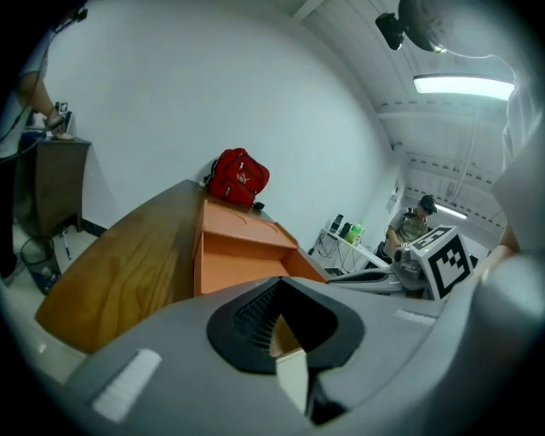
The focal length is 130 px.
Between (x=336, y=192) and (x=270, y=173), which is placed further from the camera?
(x=336, y=192)

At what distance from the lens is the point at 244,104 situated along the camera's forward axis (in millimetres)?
741

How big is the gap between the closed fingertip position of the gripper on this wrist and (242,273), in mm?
165

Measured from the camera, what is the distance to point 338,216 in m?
1.426

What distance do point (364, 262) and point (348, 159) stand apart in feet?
7.130

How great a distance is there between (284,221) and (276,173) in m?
0.482

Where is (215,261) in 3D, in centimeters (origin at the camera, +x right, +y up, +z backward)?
(-11.8, -8.9, -23.6)

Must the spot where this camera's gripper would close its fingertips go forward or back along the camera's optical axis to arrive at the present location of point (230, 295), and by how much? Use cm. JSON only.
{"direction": "back", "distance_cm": 4.0}

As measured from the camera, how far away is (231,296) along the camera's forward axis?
0.069 m

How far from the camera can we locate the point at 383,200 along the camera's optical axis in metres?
1.871

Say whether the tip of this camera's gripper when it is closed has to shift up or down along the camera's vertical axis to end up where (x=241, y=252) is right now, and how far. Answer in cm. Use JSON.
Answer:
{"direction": "down", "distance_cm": 2.6}

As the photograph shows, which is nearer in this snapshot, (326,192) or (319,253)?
(326,192)

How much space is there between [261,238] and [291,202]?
3.203ft

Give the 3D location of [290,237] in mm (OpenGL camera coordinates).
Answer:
(45, -59, -364)

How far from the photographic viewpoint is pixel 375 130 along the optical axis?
4.648ft

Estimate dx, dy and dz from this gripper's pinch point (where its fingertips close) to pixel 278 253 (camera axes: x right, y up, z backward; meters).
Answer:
(0.000, -0.041, -0.214)

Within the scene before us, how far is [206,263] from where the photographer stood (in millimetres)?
217

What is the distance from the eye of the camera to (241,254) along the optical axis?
27.7 cm

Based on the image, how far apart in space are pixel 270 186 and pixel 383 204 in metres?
2.093

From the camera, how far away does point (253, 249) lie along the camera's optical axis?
283 millimetres

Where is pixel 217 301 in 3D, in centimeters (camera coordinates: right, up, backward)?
(-3.3, -4.9, -6.3)

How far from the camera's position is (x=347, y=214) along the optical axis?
1712 millimetres

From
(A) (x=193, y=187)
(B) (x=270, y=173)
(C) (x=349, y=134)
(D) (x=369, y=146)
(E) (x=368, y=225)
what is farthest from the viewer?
(E) (x=368, y=225)

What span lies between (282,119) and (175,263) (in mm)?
1151

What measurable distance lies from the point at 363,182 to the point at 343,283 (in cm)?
200.9

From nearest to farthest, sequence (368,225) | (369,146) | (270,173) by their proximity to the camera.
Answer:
(270,173) < (369,146) < (368,225)

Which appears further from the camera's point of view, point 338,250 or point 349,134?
point 338,250
